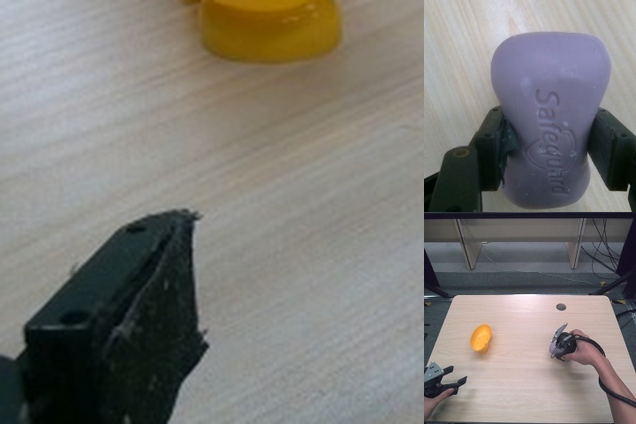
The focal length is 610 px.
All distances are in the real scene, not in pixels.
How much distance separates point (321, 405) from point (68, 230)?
0.085 meters

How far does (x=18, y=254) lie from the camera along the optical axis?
17.4 cm

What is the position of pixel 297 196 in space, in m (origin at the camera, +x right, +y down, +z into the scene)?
(0.025, -0.004, 0.175)

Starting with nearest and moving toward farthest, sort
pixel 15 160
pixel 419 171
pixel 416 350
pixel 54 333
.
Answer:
pixel 54 333 → pixel 416 350 → pixel 419 171 → pixel 15 160

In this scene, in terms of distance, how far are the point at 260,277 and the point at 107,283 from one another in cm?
8.6

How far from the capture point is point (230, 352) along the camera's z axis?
14.8 cm

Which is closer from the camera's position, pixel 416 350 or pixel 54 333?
pixel 54 333

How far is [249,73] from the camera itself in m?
0.211

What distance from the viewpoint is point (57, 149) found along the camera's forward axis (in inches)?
7.78

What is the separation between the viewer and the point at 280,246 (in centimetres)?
16.5

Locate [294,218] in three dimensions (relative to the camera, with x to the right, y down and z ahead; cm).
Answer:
(2.3, 0.2, 17.0)

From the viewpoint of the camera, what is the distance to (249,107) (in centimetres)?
20.0

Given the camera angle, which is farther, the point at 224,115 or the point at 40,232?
the point at 224,115

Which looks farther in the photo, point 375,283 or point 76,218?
point 76,218

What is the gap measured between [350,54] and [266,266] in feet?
0.308

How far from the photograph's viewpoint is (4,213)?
0.605ft

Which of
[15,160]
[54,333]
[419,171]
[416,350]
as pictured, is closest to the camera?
[54,333]

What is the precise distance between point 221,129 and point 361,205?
2.07 inches

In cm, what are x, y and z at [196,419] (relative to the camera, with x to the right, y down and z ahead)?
(-0.3, 4.6, 13.9)

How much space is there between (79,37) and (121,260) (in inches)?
6.57

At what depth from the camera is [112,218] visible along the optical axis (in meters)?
0.178

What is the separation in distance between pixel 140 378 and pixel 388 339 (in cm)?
8.3

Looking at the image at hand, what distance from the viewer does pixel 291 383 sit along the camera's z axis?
0.141 metres
